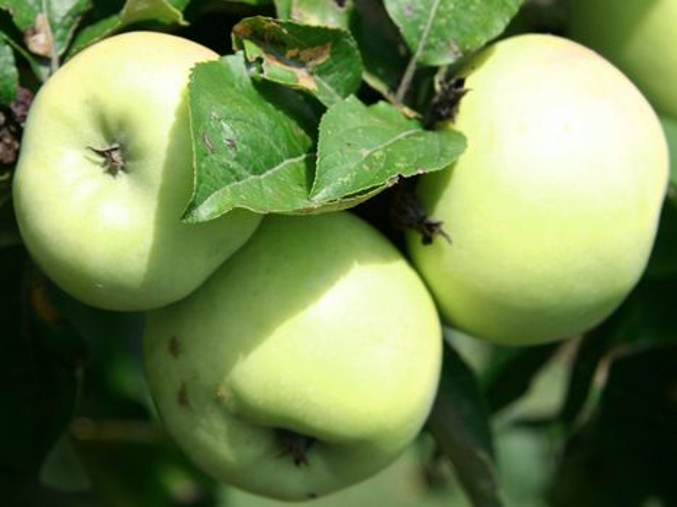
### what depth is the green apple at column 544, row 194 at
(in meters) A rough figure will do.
Looks like 0.44 meters.

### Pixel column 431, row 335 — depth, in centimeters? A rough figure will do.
It's 45 centimeters away.

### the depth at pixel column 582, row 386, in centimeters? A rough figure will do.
The depth is 57 centimeters.

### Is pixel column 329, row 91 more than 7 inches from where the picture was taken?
Yep.

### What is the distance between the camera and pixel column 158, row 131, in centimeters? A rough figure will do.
41 centimeters, roughly.

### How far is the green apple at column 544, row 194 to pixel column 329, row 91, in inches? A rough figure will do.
~2 inches

